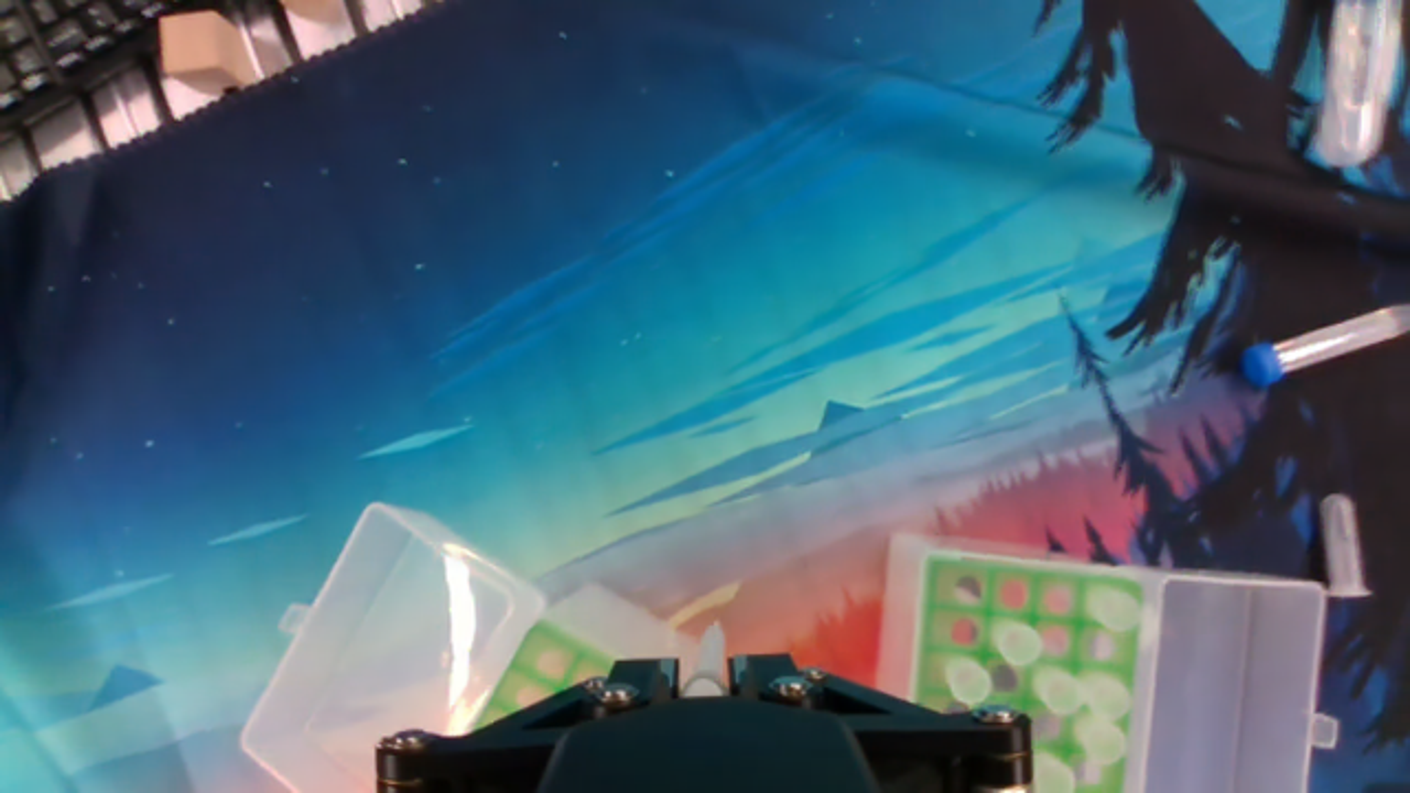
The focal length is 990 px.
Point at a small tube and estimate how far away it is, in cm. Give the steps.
Position in the image: (1338, 507)
Endpoints: (1335, 494), (1350, 599)
Size in pixels = sqrt((1350 - 1335)**2 + (599 - 494)**2) = 106 px
True size ~ 5.5 cm
Depth = focal length * true size / size in pixels = 990 * 5.5 / 106 = 51.4 cm
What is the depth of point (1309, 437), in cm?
52.8
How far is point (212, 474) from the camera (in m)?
0.56
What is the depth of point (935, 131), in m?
0.54
